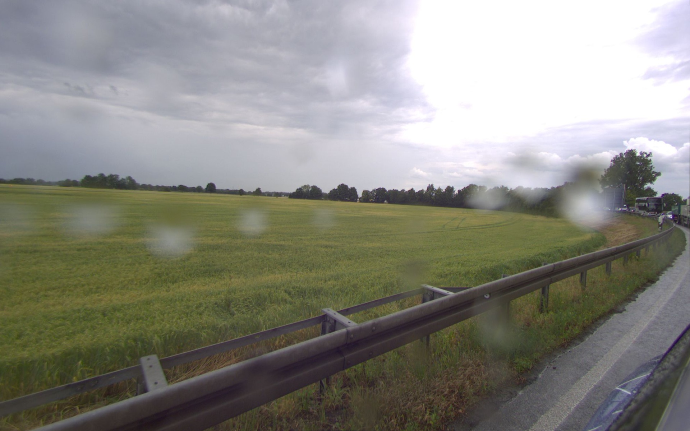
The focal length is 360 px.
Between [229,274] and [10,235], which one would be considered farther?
[10,235]

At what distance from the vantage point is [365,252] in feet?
57.6

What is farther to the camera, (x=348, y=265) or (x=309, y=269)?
(x=348, y=265)

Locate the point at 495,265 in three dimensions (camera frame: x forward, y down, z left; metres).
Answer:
(12.92, 1.88, -5.61)

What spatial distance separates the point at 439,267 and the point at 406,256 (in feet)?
12.8

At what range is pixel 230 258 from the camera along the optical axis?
13797 millimetres

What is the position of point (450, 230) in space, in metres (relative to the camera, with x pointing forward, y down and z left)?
(38.79, 1.95, -11.98)

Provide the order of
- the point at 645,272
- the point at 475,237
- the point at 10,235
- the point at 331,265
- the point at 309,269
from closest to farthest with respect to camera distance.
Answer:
1. the point at 645,272
2. the point at 309,269
3. the point at 331,265
4. the point at 10,235
5. the point at 475,237

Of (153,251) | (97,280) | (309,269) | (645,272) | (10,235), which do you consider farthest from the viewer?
(10,235)

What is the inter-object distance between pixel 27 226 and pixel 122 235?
21.0ft

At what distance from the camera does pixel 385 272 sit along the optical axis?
39.2ft

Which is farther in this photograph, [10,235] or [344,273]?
[10,235]

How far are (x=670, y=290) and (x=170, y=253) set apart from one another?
50.7 feet

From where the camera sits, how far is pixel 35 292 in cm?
841

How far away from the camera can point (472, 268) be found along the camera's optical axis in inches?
494

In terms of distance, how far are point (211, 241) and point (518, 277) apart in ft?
48.6

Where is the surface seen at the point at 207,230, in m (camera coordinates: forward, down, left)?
(25.34, 1.32, 9.44)

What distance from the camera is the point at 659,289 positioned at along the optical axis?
23.0 ft

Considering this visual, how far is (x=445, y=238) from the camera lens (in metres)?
27.1

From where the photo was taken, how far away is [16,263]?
37.1 ft

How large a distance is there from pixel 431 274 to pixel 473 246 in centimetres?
1277

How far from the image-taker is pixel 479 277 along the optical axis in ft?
38.7

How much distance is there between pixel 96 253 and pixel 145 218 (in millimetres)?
20486
